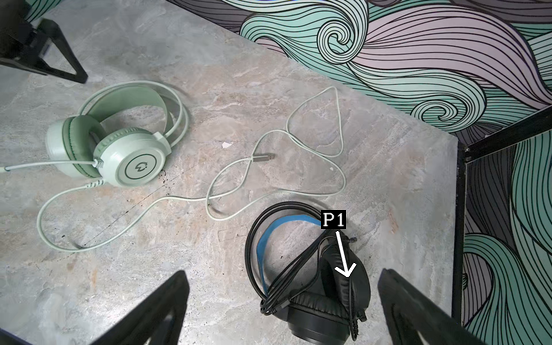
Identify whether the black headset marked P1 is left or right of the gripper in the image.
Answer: right
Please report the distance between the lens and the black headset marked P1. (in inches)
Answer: 11.4 inches
